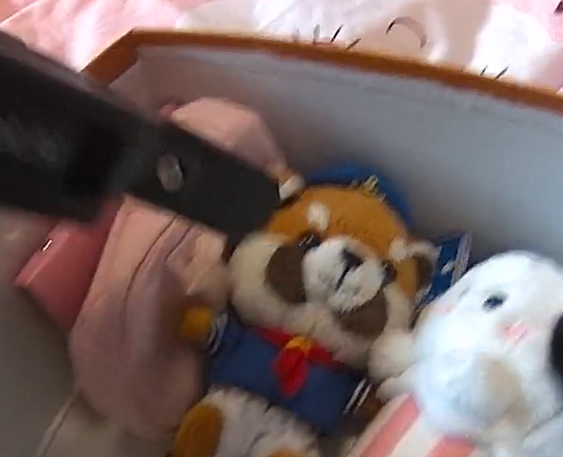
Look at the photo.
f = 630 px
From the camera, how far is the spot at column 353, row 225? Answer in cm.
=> It's 23.0 cm away.
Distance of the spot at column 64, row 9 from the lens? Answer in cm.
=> Close to 42.4 cm.
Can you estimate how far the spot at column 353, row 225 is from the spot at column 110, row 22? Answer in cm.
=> ~25.9 cm
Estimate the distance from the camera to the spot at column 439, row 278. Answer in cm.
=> 24.7 cm, roughly.
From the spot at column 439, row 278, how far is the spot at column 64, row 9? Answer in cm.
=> The distance is about 33.0 cm.
